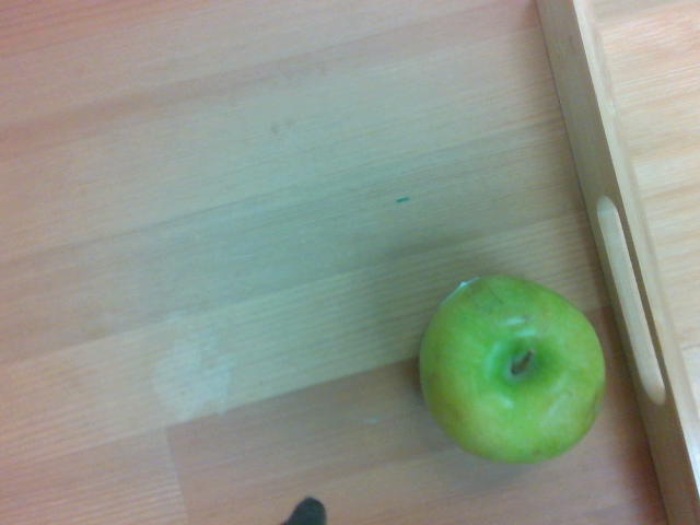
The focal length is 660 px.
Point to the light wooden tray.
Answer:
(613,219)

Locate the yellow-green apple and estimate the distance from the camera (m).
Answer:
(513, 369), 0.226 m

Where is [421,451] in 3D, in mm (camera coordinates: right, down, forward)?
(28, 78, 266)

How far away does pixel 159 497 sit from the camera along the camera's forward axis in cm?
26.2

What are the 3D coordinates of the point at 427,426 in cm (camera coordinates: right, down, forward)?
(3.0, 6.8, 26.7)

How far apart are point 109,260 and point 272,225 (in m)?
0.066

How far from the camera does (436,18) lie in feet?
0.901

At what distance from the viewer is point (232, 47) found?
271mm

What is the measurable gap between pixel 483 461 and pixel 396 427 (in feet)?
0.123

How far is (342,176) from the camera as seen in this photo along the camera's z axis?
0.271 metres

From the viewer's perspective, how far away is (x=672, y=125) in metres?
0.276

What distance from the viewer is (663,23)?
27.8 centimetres

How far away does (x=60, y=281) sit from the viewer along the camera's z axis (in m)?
0.264

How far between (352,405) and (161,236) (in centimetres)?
10.2

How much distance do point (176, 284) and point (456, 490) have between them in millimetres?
139

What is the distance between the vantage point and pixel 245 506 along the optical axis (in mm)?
263
